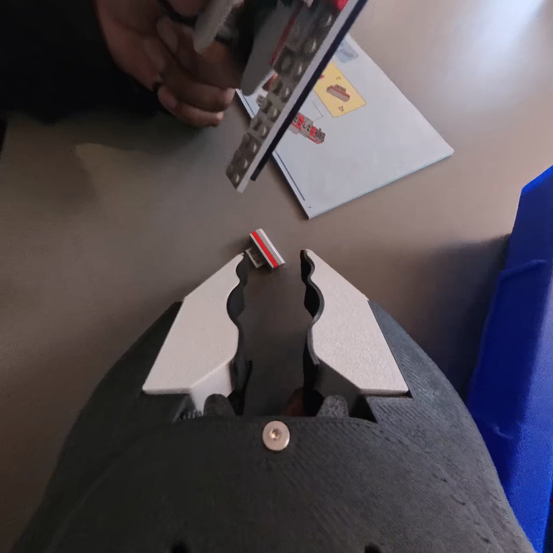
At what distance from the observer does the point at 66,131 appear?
8.83 inches

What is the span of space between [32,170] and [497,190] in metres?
0.390

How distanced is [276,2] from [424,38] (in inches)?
7.41

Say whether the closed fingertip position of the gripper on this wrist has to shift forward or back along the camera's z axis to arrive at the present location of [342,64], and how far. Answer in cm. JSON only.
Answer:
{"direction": "forward", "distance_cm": 6.5}

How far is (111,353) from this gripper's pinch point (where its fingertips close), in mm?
130

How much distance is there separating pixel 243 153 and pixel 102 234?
0.489ft

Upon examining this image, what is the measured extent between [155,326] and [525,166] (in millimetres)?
265

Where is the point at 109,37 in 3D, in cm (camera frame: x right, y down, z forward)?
(-12.1, -17.2, 16.7)

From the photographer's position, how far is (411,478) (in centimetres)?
4.5

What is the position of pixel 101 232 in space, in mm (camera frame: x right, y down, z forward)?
(-141, -36, 188)

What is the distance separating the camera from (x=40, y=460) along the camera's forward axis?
0.143 m

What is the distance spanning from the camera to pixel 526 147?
0.583 feet

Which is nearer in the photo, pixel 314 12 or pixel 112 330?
pixel 314 12

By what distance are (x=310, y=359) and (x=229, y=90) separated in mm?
195

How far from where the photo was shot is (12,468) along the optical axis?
0.469 feet

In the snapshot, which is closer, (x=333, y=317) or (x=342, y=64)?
(x=333, y=317)

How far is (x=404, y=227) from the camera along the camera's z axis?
168 millimetres

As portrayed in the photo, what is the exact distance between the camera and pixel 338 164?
186 millimetres

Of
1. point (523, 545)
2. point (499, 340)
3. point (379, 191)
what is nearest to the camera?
point (523, 545)

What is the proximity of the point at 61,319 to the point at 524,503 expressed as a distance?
26.1 centimetres

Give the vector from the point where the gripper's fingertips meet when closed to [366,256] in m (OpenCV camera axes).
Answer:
(0.065, 0.000, 0.011)

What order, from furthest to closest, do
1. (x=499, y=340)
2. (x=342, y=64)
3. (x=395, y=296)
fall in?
(x=342, y=64) > (x=395, y=296) > (x=499, y=340)

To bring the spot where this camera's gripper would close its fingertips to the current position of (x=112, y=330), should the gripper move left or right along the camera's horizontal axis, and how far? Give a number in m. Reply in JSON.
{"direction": "left", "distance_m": 0.114}

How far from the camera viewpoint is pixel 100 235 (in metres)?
0.187

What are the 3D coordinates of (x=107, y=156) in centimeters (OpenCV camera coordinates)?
(-15.3, -10.9, 21.1)

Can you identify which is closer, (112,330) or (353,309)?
(353,309)

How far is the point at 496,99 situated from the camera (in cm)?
19.2
